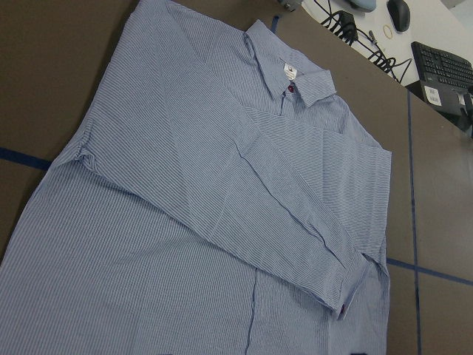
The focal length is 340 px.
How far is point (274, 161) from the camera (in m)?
0.491
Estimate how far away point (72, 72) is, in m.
0.354
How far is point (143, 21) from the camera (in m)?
0.416
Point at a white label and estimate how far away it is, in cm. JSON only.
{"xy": [431, 92], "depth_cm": 94.9}
